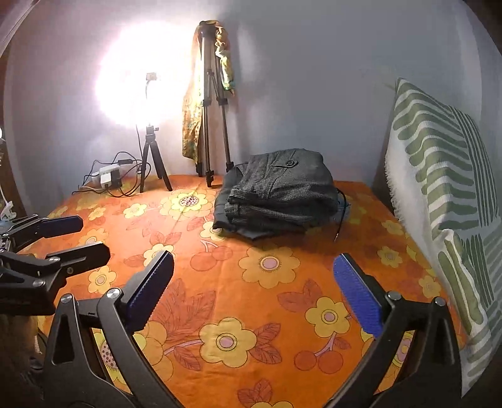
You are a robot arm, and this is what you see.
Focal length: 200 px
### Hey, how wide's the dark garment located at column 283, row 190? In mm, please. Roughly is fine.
about 250 millimetres

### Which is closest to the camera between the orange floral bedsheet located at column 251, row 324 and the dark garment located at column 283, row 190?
the orange floral bedsheet

